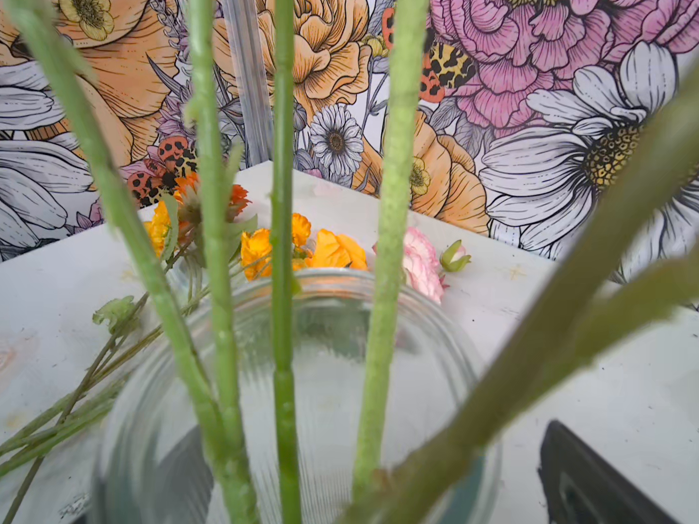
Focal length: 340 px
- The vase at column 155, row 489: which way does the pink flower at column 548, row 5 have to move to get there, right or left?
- left
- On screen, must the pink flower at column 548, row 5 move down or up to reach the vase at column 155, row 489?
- down
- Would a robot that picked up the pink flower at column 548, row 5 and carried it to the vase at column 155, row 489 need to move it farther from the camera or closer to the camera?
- closer
